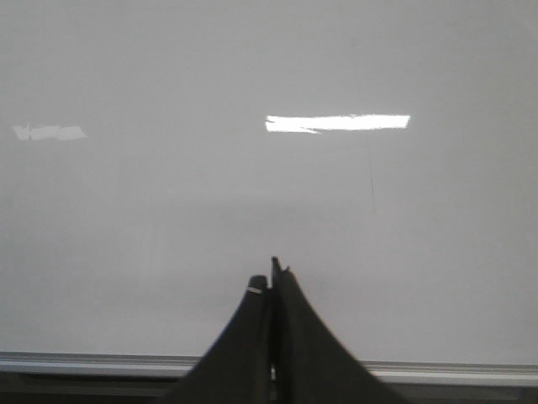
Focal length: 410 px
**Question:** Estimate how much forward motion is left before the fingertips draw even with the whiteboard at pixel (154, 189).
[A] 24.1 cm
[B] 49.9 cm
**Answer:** [A]

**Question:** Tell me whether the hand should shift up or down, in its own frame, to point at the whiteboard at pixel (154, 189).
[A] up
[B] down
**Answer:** [B]

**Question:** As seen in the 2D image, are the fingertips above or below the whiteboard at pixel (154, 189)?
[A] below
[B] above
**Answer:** [A]

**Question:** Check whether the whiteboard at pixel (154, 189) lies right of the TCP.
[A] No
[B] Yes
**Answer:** [A]

